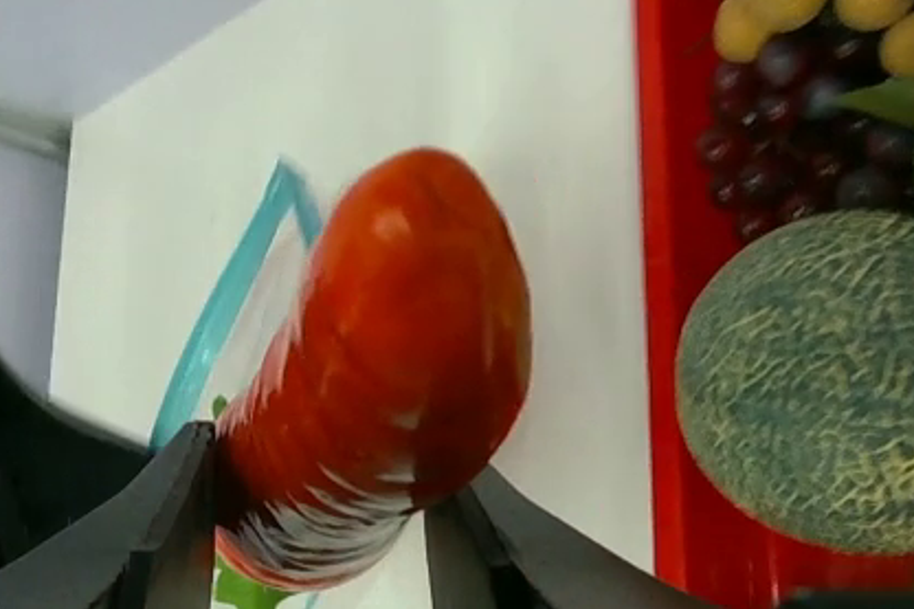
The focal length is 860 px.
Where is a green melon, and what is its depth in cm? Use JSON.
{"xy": [862, 377], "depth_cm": 25.6}
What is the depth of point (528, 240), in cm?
49.9
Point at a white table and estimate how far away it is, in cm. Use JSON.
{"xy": [499, 40], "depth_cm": 54.1}
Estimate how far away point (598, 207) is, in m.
0.47
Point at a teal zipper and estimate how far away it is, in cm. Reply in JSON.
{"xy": [225, 291], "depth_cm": 68.6}
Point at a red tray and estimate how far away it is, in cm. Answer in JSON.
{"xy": [673, 236], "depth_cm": 35.7}
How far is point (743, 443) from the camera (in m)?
0.28
